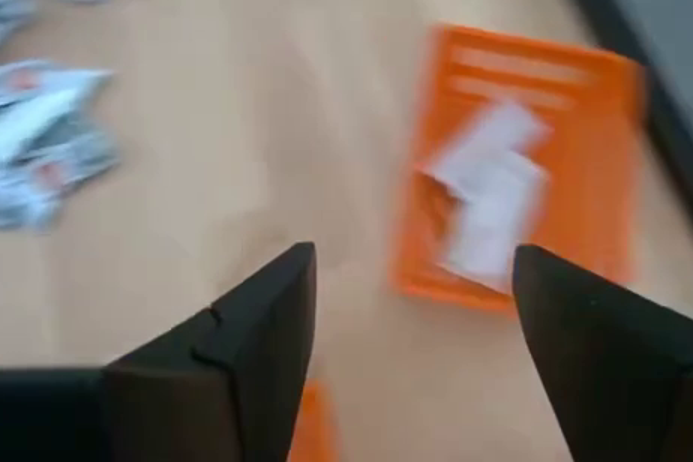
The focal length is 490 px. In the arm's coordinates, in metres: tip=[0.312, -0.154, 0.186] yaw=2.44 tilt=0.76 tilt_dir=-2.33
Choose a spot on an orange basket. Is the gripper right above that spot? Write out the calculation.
Orange basket: at (575, 84)
Spot straight below the gripper: (363, 350)
Gap right in the picture ≈ 0.123 m
Gap up in the picture ≈ 0.147 m
Picture right, in the arm's axes = (cos(yaw), sin(yaw)) = (cos(2.44), sin(2.44)) = (-0.764, 0.645)
Picture up, in the arm's axes = (-sin(yaw), cos(yaw)) = (-0.645, -0.764)
Move = gap right * picture right + gap up * picture up = 0.123 * (-0.764, 0.645) + 0.147 * (-0.645, -0.764) = (-0.189, -0.033) m
Goal = tip + move = (0.312, -0.154) + (-0.189, -0.033) = (0.123, -0.187) m
Distance to move = sqrt((-0.189)^2 + (-0.033)^2) = 0.192 m
Lined up (within 0.02 m)? 0.192 >= 0.02, so no
